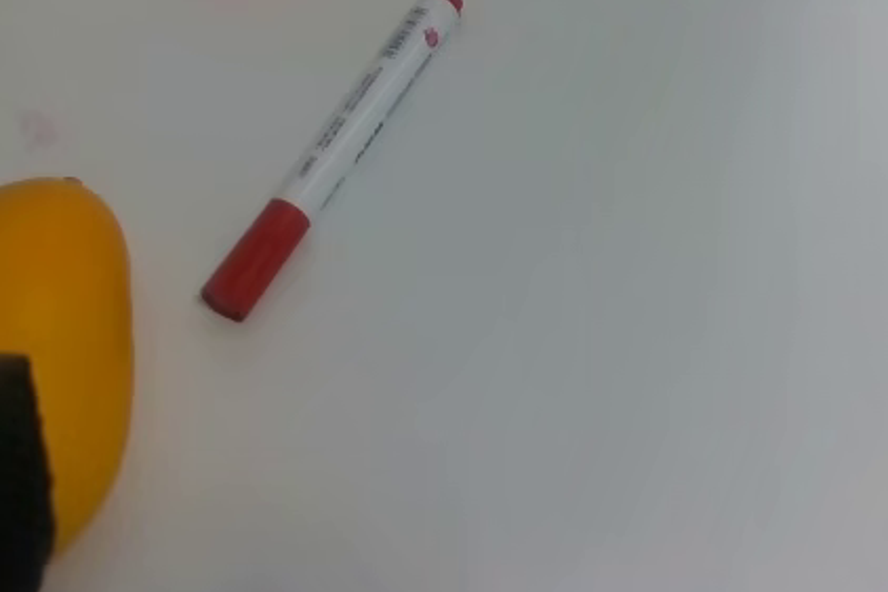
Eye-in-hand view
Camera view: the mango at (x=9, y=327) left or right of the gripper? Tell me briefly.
Left, as far as I can tell.
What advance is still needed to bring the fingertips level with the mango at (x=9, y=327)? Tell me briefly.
Approximately 7.6 inches.
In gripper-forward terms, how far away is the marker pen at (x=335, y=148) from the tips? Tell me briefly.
Around 11.3 inches to go.
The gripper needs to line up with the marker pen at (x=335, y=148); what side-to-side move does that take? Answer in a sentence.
I'd say 2.6 inches to the left.
